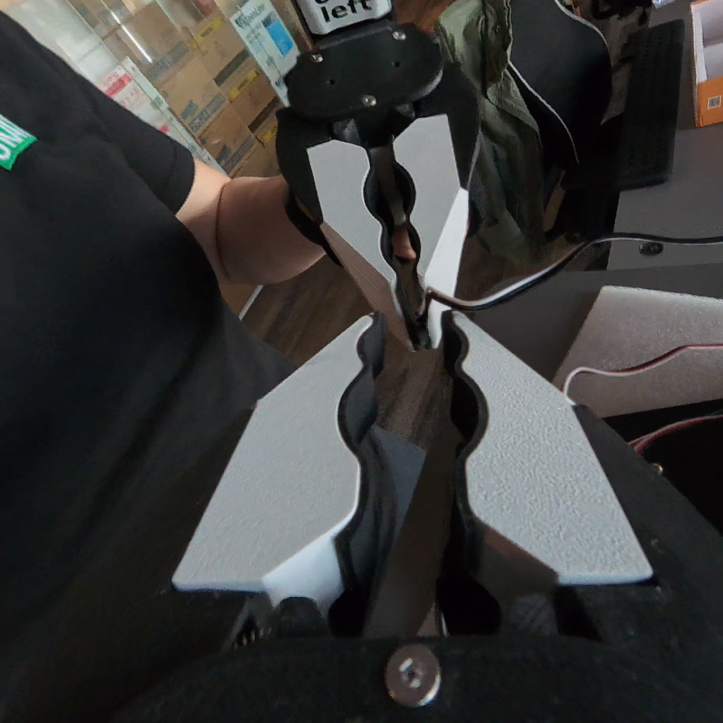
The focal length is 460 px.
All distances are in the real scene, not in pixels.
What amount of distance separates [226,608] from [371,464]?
15.82 inches

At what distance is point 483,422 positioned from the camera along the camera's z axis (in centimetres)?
8.9

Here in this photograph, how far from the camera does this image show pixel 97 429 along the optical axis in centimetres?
25.9

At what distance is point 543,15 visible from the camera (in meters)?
1.077

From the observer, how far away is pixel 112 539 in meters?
0.264

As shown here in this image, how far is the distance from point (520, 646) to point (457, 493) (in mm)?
27

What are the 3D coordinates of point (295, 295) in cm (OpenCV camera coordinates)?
(-33.2, -35.5, 256.1)

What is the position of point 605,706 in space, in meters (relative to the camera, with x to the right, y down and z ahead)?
(0.026, 0.036, 0.045)

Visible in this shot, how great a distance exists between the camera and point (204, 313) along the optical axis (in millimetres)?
320

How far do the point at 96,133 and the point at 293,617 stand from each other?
34.0cm

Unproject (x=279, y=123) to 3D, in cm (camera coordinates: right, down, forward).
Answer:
(-3.5, -10.7, 21.2)

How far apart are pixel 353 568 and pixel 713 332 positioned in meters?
0.240

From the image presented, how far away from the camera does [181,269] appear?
308 millimetres

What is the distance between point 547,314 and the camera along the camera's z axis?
288 mm

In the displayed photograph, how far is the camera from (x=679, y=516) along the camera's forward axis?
0.066 m

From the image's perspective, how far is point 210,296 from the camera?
0.329 metres

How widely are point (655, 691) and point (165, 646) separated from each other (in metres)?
0.057
